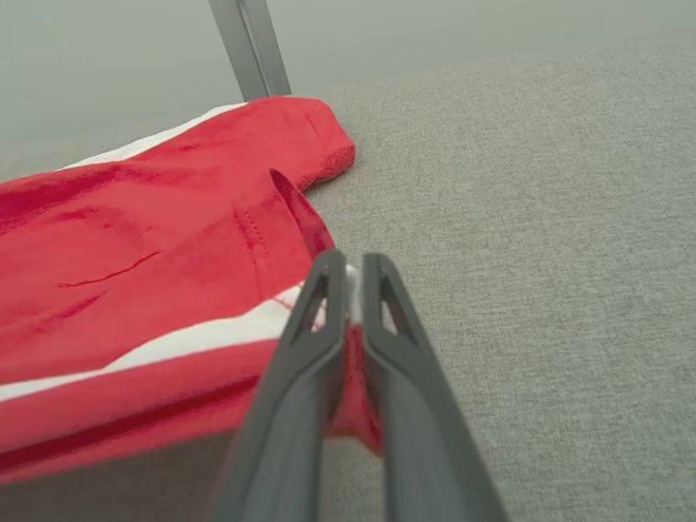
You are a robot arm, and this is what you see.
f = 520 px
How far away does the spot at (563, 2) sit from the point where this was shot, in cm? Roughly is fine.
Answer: 67 centimetres
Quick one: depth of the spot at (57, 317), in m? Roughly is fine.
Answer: 0.23 metres
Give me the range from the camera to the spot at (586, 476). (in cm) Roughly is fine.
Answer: 17 centimetres
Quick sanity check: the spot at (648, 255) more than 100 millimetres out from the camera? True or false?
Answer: True
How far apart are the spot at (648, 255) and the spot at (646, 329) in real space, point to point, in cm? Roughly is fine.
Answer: 4 centimetres
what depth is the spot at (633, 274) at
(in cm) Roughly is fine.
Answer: 22 centimetres
